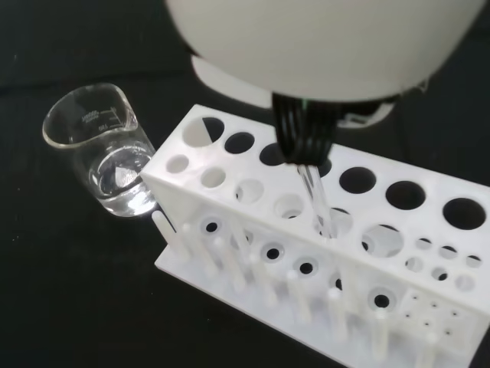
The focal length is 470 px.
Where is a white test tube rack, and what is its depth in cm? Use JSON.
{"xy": [253, 221], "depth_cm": 28.5}
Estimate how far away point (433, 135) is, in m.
0.40
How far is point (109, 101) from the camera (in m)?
0.39
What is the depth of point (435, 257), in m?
0.24
